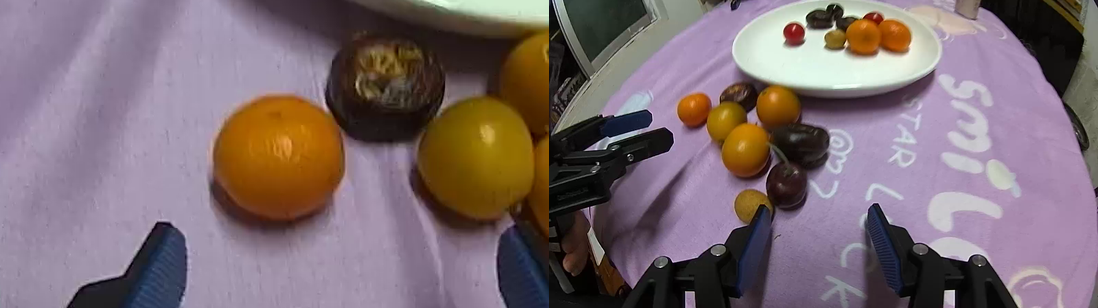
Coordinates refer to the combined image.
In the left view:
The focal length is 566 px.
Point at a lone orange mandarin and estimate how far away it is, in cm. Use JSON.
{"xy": [278, 155], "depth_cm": 15.0}
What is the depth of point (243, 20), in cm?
21.8
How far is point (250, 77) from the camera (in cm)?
20.0
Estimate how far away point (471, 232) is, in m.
0.169
